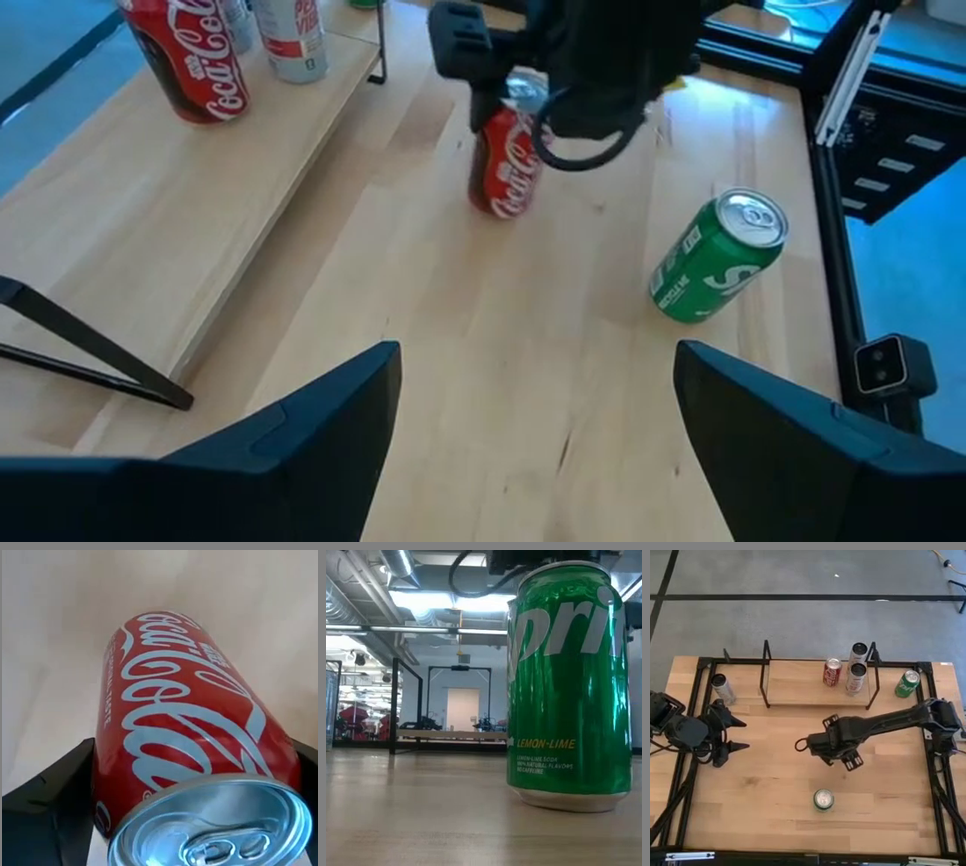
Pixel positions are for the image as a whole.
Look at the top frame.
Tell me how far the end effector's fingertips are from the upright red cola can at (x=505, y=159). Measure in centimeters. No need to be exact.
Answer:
approx. 32 centimeters
